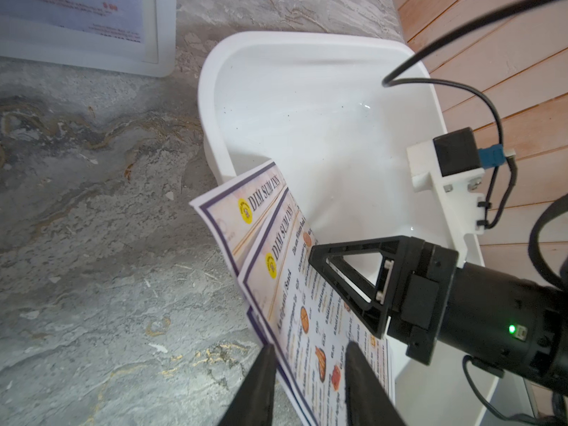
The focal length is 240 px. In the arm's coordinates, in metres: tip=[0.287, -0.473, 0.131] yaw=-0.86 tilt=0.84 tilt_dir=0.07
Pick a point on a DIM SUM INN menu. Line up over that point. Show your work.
DIM SUM INN menu: at (300, 317)
Where the gripper would land: (283, 338)
Offset right in the image ≈ 0.020 m
Offset up in the image ≈ 0.003 m
Image right, in the arm's axes = (cos(yaw), sin(yaw)) = (cos(-0.86), sin(-0.86)) = (0.652, -0.758)
Image up, in the arm's axes = (-sin(yaw), cos(yaw)) = (0.758, 0.652)
Move = offset right × image right + offset up × image up = 0.020 × (0.652, -0.758) + 0.003 × (0.758, 0.652) = (0.015, -0.013) m
New position = tip + move = (0.287, -0.473) + (0.015, -0.013) = (0.302, -0.486) m
Distance to move = √(0.015² + (-0.013)²) = 0.01985 m
Lined up to begin with (within 0.02 m)? 0.01985 < 0.02, so yes
